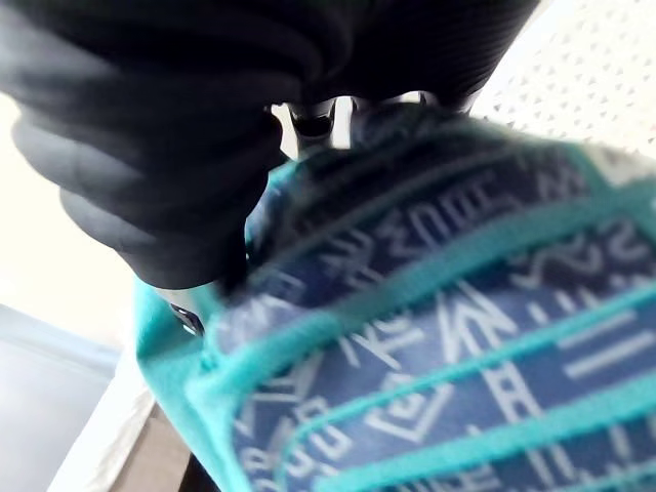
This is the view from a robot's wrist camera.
please estimate depth for the point at (405, 153)
0.072 m

How far away does the point at (169, 360) sit from the point where this was shot?
0.092 m

Is it more than 0.04 m from the camera to the point at (276, 181)?
yes

Give the depth of the point at (230, 448) relative to the camera.
0.063 m

